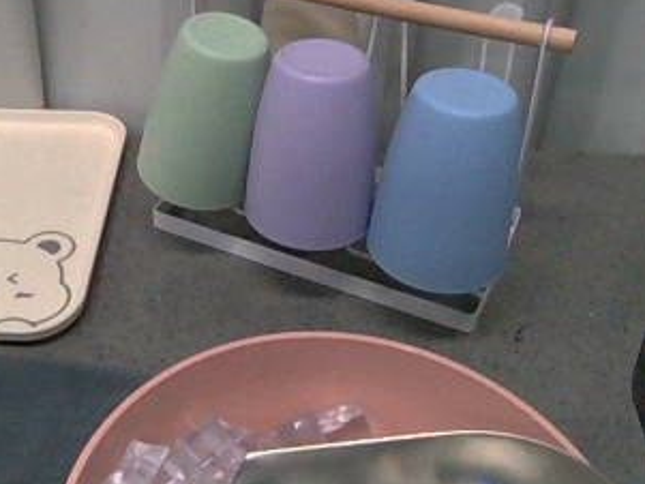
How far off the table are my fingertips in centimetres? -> approx. 28.6 cm
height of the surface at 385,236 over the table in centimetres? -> approx. 7.6 cm
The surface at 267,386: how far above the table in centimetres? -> approx. 8.0 cm
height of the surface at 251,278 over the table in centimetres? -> approx. 0.0 cm
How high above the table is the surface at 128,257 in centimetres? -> approx. 0.0 cm
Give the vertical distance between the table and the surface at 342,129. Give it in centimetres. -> approx. 13.2 cm
